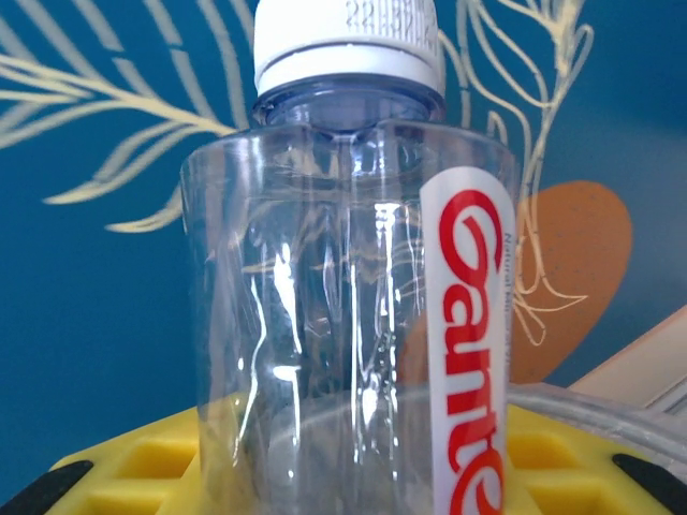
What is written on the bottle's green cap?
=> The cap is white, not green; it has small printed digits.
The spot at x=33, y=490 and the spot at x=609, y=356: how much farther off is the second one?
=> About 250 mm
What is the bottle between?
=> The yellow gripper fingers
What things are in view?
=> A clear plastic bottle, yellow gripper fingers and a blue patterned surface
